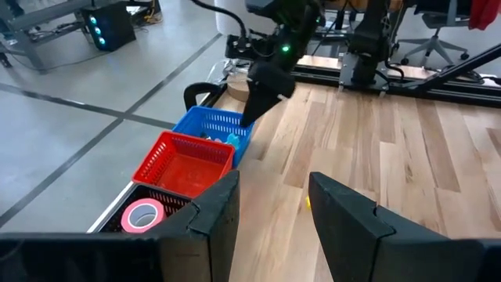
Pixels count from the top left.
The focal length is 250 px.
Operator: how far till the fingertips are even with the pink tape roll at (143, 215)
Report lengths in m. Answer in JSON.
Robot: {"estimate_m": 0.23}
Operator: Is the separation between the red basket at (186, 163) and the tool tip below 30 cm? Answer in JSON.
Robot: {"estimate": false}
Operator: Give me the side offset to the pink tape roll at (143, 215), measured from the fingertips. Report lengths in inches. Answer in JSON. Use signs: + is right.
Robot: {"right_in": -7}
